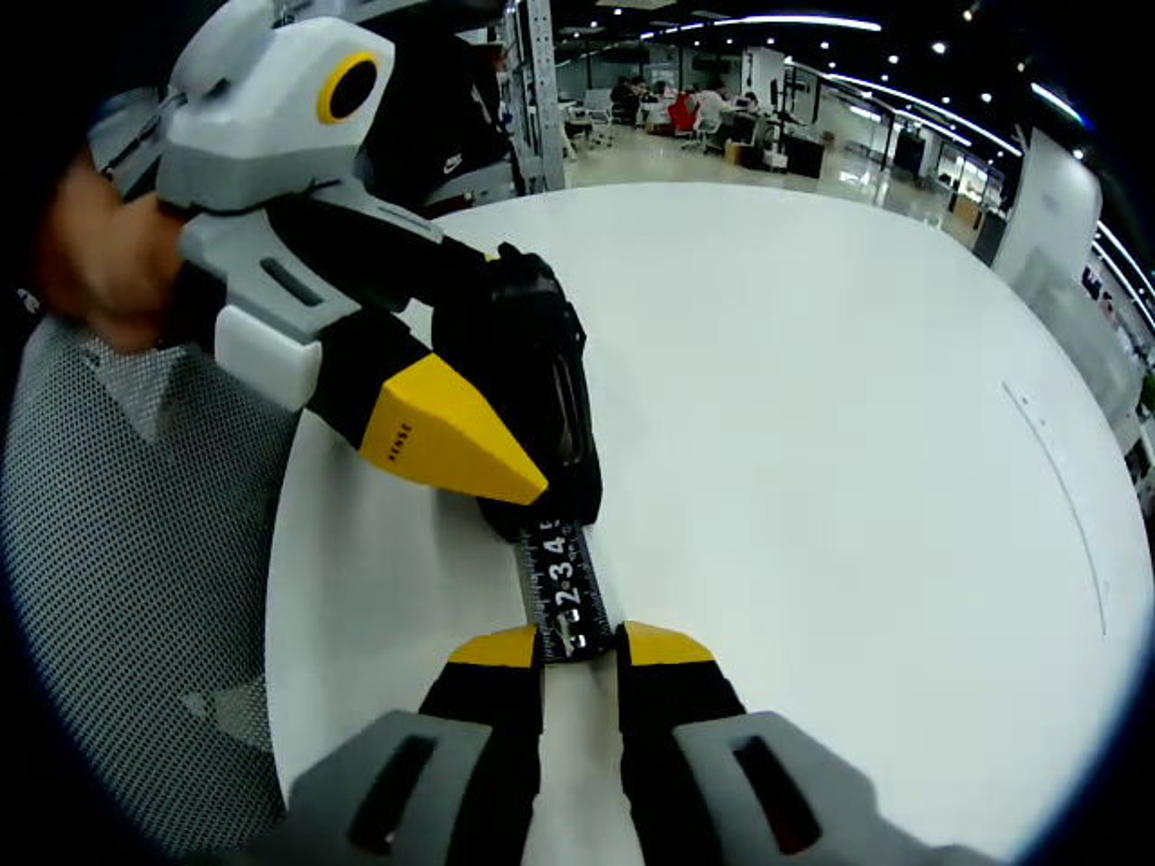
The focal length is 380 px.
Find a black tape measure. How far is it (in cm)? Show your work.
Position in the image: (560, 581)
Opposite edges: (526, 602), (597, 580)
Size in pixels = √((597 - 526)² + (602 - 580)²) = 74 px
Physical size ≈ 2.4 cm
Depth = focal length · physical size / size in pixels = 380 · 2.4 / 74 = 12.3 cm
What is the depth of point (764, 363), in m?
0.198
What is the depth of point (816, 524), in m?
0.140
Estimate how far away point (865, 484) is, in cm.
14.8
